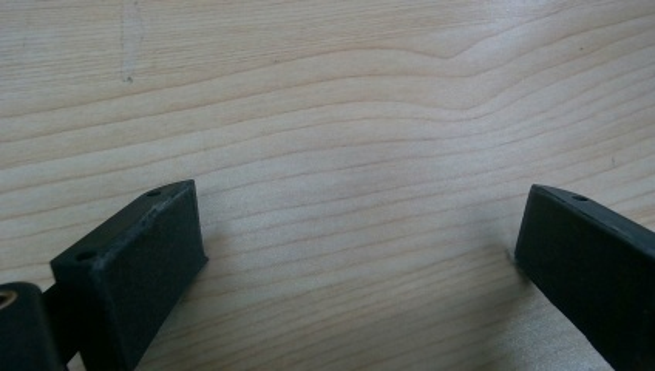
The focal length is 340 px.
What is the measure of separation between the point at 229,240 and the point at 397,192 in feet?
0.178

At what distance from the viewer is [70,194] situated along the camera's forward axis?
0.349 feet

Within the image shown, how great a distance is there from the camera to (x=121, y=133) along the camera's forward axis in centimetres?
11.6

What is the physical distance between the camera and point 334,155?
0.370ft

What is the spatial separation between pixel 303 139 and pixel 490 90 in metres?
0.073

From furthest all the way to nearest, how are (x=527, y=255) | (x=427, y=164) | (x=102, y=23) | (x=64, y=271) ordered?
(x=102, y=23), (x=427, y=164), (x=527, y=255), (x=64, y=271)

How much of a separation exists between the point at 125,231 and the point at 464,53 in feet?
0.430

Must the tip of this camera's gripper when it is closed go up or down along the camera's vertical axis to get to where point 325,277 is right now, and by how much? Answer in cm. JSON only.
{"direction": "down", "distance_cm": 1.9}

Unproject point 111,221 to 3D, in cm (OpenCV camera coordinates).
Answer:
(-4.3, 0.7, 6.7)

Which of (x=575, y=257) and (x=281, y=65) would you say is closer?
(x=575, y=257)

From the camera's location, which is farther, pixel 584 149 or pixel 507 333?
pixel 584 149

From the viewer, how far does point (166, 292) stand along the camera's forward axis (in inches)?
2.81

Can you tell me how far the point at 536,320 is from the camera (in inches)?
3.61

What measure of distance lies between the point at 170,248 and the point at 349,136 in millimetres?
67

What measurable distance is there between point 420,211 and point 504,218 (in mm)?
26

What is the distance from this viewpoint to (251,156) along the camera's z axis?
0.112 m

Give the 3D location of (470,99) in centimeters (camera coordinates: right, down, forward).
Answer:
(5.3, -3.2, 12.3)

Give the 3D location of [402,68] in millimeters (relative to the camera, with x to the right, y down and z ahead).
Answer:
(29, -45, 129)

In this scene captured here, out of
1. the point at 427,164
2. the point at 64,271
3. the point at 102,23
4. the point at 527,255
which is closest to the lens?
the point at 64,271

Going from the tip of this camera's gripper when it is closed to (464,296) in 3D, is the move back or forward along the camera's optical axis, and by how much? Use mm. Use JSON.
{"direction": "back", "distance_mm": 19}

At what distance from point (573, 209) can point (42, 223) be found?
0.144m

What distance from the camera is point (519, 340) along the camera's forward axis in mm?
89

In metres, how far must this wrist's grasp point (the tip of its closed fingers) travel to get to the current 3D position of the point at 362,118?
0.032

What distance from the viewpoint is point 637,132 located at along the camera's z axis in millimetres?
118

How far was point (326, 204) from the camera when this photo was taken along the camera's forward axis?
10.5 cm

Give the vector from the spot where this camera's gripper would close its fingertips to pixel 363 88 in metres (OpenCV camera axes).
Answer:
(0.004, -0.043, 0.011)
